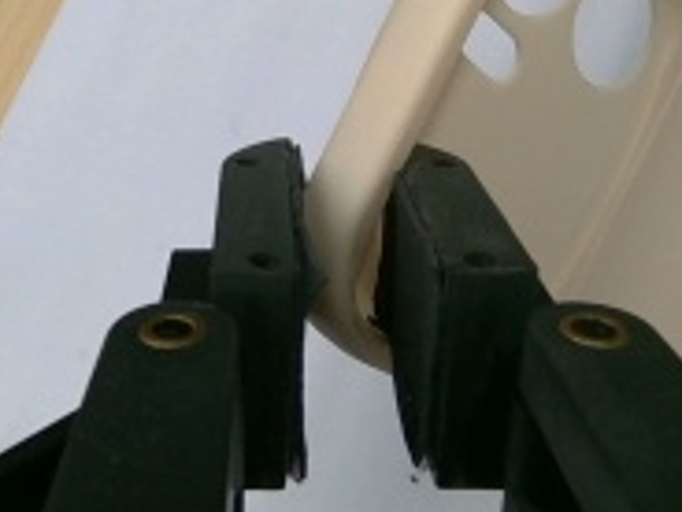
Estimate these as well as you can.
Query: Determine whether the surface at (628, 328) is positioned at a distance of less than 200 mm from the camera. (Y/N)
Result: Y
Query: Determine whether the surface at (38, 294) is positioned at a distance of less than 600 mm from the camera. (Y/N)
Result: Y
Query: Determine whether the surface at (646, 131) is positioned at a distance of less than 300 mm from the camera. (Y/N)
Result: Y
